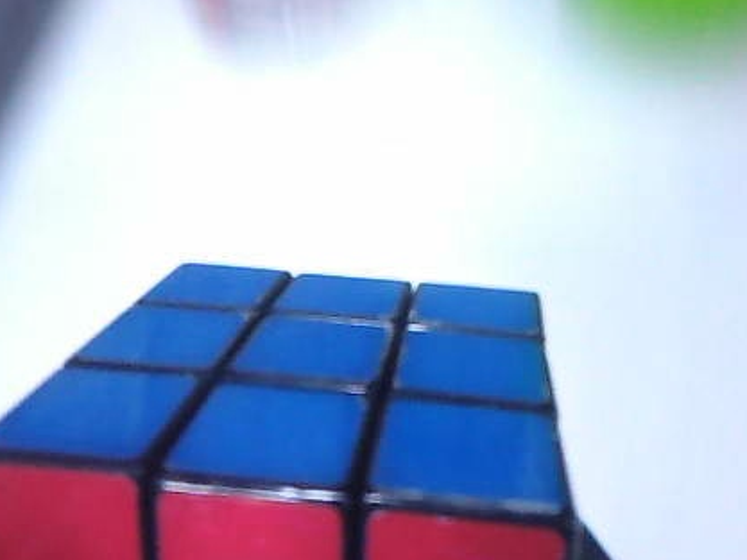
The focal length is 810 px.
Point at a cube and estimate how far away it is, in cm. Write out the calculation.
Location: (253, 500)
Opposite edges: (156, 500), (354, 514)
Span in the image = sqrt((354 - 156)^2 + (514 - 500)^2) = 198 px
Physical span: about 1.8 cm
Distance = focal length * physical span / span in the image = 810 * 1.8 / 198 = 7.4 cm
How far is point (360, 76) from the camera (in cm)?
27.2
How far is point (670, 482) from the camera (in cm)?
19.4
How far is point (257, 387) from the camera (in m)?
0.09
